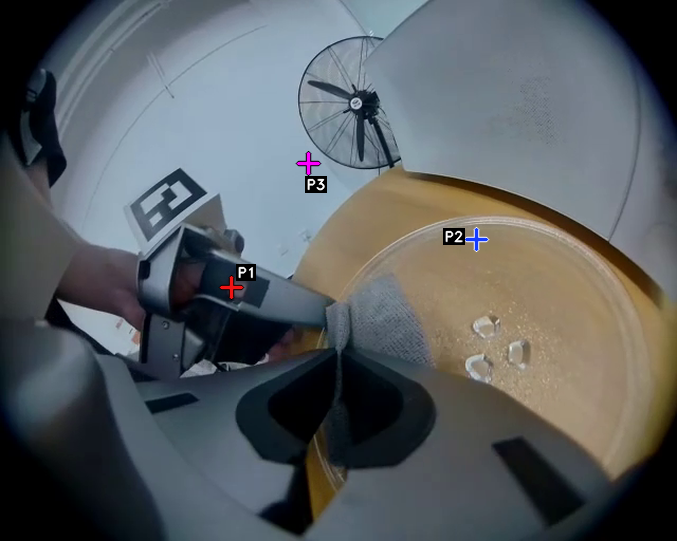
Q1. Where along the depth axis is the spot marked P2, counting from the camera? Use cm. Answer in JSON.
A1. {"value_cm": 12.7}

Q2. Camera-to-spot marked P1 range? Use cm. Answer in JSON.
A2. {"value_cm": 9.6}

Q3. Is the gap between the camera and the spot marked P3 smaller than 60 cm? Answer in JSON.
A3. {"value": false}

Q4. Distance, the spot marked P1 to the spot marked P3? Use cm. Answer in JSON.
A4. {"value_cm": 125.4}

